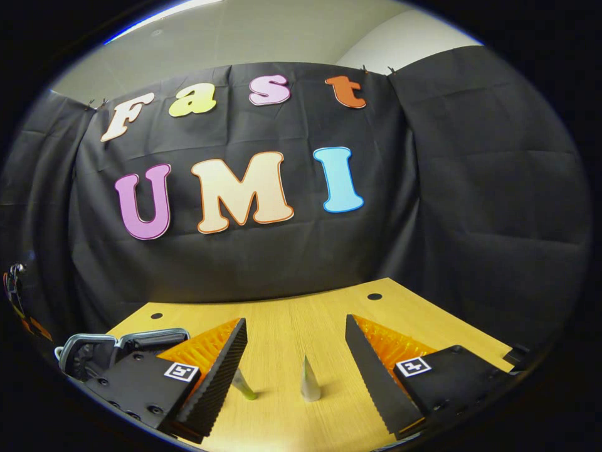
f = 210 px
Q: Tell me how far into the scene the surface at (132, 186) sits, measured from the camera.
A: About 0.608m from the camera.
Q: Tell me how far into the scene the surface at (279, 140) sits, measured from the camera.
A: About 0.745m from the camera.
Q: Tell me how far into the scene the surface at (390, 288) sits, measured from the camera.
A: About 0.727m from the camera.
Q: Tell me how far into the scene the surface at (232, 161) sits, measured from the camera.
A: About 0.708m from the camera.
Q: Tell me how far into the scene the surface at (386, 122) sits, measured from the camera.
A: About 0.828m from the camera.
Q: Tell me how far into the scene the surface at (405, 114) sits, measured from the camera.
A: About 0.840m from the camera.
